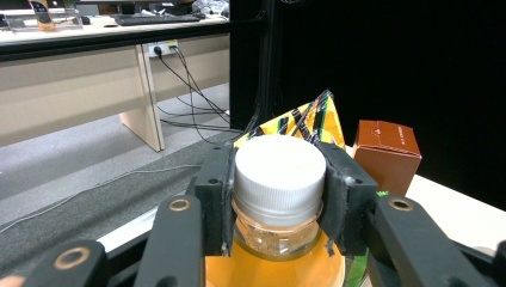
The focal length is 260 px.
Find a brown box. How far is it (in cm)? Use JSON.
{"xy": [387, 154], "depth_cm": 21.2}
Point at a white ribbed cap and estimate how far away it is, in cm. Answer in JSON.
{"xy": [279, 185], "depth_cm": 6.7}
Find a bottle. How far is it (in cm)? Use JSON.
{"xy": [279, 257], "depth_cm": 7.6}
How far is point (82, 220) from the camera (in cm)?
119.6
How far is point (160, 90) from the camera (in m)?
1.493
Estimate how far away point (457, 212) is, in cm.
41.5
